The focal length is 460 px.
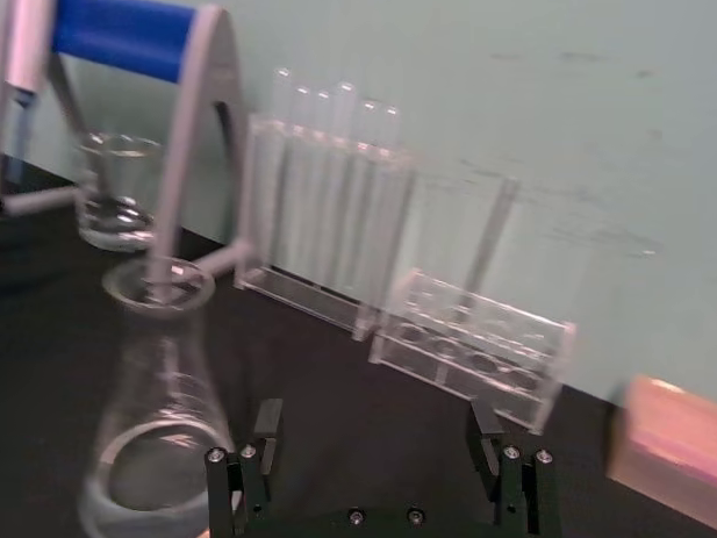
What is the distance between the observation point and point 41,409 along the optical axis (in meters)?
0.313

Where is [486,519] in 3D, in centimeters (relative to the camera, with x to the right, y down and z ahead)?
(8.6, 16.9, 30.7)

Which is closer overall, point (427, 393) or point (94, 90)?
point (427, 393)

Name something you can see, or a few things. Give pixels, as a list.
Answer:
- flask (155, 409)

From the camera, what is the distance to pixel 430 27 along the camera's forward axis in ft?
1.319

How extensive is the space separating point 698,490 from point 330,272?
1.240 ft

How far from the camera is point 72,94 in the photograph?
22.65 inches

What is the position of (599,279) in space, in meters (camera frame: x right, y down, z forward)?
(0.215, 0.009, 0.408)

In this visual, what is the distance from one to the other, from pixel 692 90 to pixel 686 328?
0.193 metres

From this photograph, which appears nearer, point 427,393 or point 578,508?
point 578,508

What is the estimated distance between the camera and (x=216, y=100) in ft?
1.407

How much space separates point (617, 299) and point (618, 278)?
2.0 centimetres

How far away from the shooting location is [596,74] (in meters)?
0.359

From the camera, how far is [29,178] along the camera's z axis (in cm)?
67.6

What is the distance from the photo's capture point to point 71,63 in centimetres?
62.7

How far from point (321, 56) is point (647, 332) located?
1.322 ft

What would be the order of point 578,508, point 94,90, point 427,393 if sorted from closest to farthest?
point 578,508
point 427,393
point 94,90

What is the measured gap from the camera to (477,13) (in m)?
0.382
